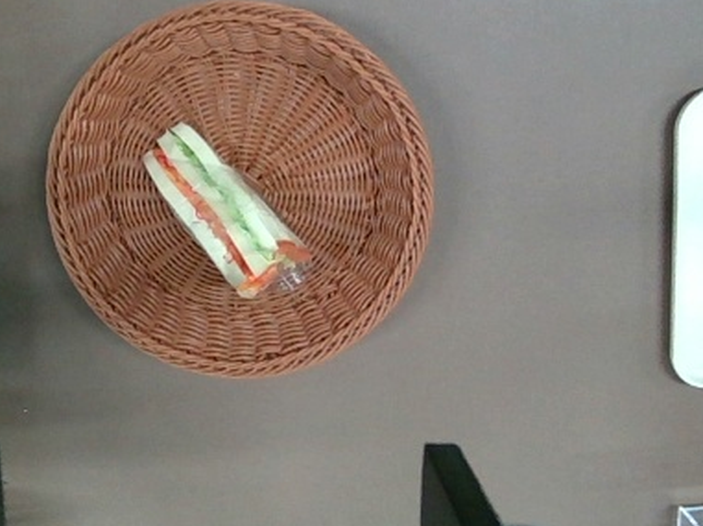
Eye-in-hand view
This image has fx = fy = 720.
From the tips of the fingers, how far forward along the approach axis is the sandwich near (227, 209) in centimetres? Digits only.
34.7
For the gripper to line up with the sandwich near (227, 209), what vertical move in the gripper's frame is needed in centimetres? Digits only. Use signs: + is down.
-0.6
